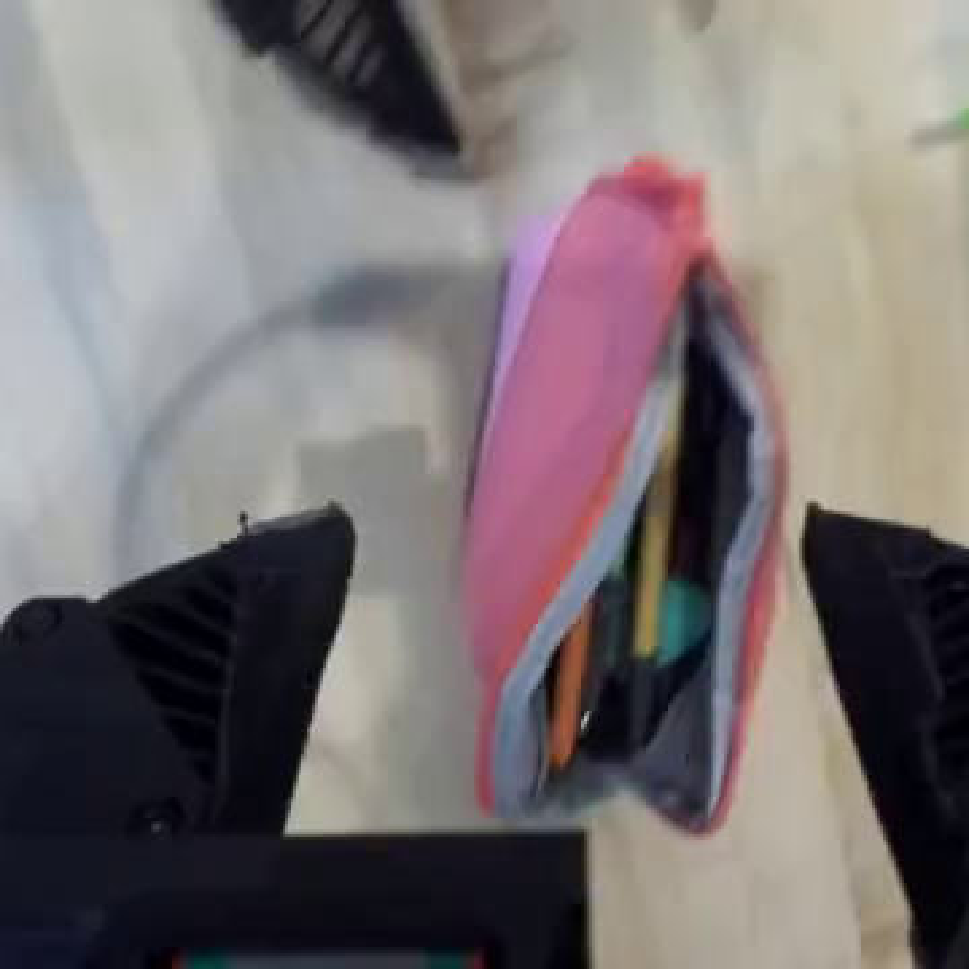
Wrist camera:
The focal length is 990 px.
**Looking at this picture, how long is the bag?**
24.0 cm.

